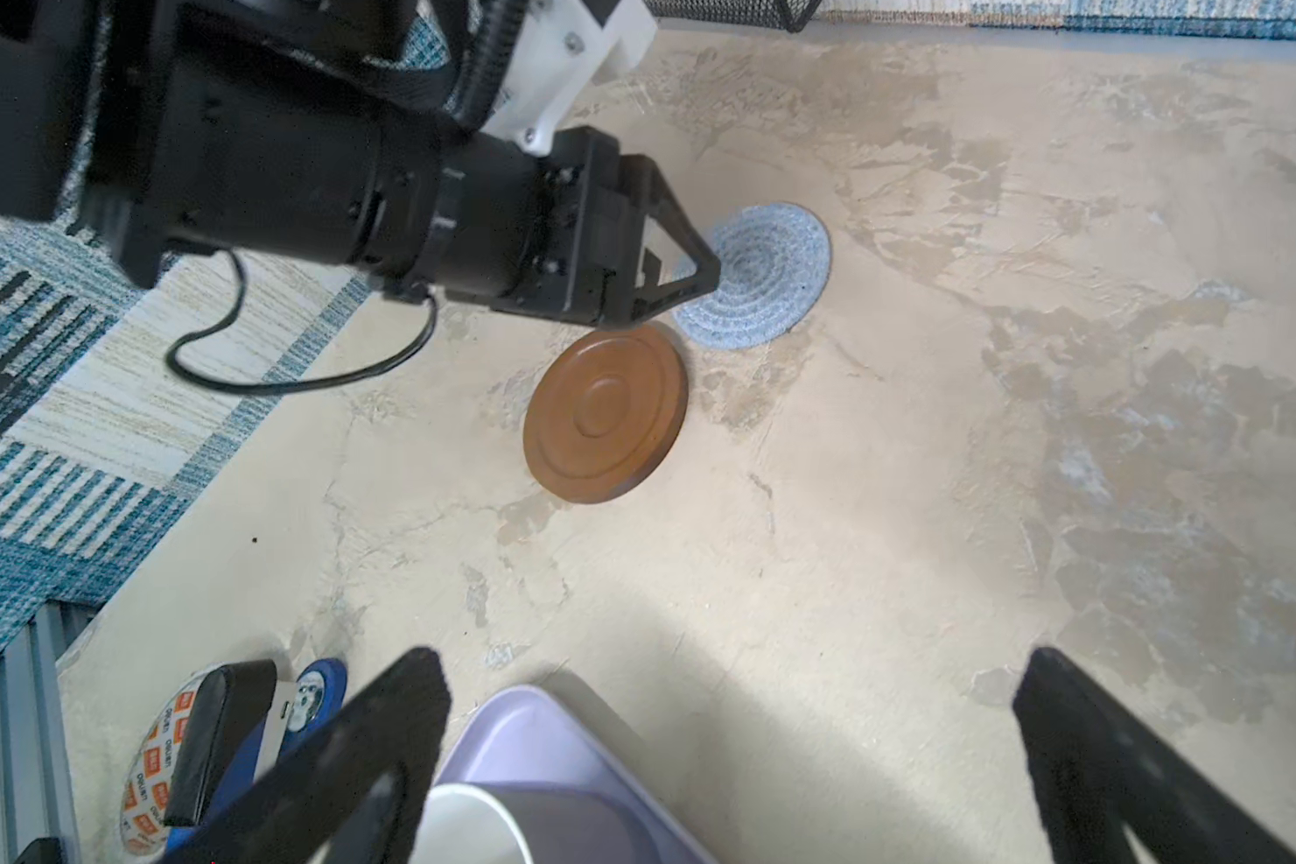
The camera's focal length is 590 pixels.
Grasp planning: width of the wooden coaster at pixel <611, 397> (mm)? Approx. 108 millimetres
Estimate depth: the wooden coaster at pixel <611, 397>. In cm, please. Approx. 36.1 centimetres
